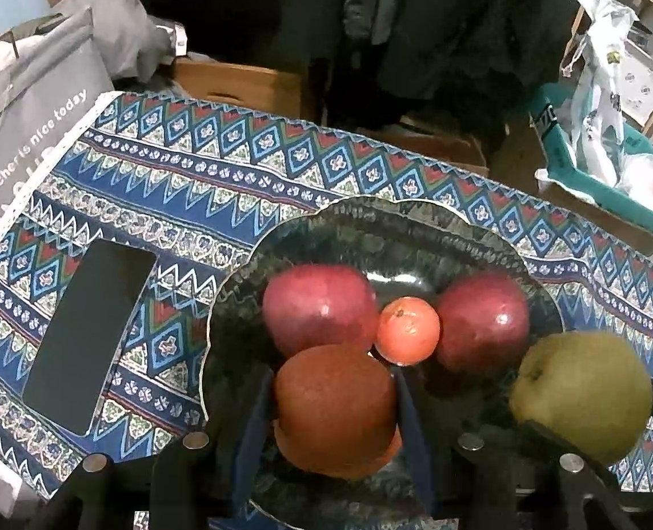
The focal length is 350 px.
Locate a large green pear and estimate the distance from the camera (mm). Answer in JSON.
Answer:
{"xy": [585, 395], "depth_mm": 104}

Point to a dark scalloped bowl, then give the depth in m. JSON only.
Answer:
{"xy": [390, 217], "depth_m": 0.269}

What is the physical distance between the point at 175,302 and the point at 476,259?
234mm

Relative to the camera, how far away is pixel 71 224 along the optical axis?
0.878 ft

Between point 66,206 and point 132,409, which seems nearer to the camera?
point 132,409

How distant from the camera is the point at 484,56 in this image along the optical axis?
1.564 feet

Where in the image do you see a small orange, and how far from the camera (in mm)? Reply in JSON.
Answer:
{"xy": [408, 329], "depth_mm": 213}

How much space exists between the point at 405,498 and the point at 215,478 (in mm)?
184

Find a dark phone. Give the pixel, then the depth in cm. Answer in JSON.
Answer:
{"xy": [89, 338], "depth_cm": 21.9}

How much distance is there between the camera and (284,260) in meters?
0.245

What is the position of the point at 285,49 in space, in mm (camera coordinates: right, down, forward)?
(-67, -357, 499)

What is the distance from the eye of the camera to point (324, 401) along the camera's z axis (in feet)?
0.318

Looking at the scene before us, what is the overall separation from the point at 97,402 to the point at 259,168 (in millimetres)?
240

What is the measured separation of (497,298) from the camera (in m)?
0.200

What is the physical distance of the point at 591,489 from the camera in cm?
4.7

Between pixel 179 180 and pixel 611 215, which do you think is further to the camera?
pixel 611 215

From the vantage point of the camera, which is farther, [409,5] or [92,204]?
[409,5]

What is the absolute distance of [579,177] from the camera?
40.8cm

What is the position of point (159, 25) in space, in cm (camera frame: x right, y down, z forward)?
(-35.1, -51.0, 55.1)

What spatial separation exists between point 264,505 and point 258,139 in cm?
30.3

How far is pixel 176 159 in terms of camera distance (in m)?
0.317
